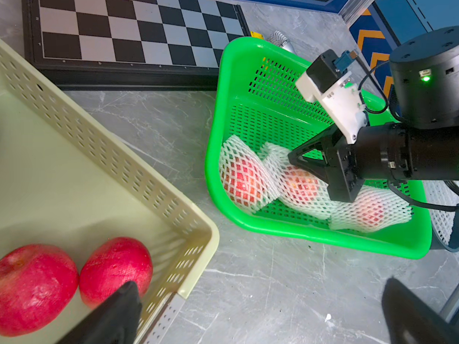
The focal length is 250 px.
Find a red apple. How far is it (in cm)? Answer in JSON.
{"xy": [29, 286], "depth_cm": 19.1}
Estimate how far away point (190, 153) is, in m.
0.358
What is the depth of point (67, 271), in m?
0.213
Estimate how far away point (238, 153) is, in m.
0.313
